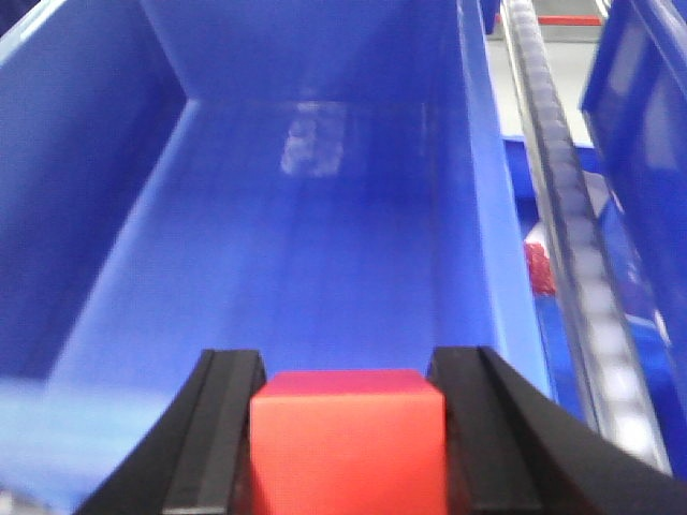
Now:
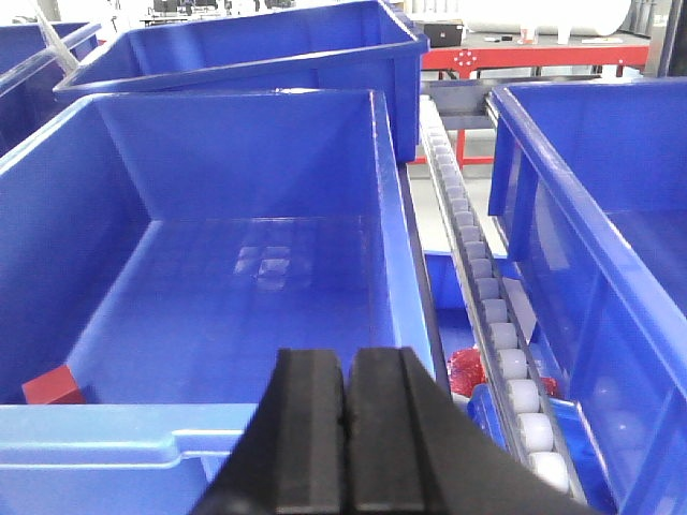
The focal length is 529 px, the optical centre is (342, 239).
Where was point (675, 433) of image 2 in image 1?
out of view
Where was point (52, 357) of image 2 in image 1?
[88, 260]
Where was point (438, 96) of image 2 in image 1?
out of view
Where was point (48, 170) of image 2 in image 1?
[65, 45]
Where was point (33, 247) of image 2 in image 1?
[56, 140]
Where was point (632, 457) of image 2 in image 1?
out of view
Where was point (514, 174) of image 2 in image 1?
[625, 65]
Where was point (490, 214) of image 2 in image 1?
[582, 109]
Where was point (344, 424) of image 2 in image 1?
on the gripper
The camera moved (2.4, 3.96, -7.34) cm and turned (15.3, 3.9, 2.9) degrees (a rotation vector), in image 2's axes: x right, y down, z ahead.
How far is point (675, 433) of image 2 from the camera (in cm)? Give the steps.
Same point in image 1: out of view, so can't triangulate
Depth by eye ≈ 29.8 cm
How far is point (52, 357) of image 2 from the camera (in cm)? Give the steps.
Same point in image 1: (88, 260)
Lens distortion: small
Without the rotation = (88, 260) rotated by (-15.3, -3.9, -2.9) degrees = (32, 426)
Shift in y = 426 - 357 = 69 px
Pixels from centre = 426 - 239 = 187 px
Depth = (focal length × move down - pixels from centre × move ahead) / shift = (529 × 3.96 - 187 × (-7.34)) / 69 = (2094.84 - (-1372.58)) / 69 = 3467.42 / 69 = 50.3 cm
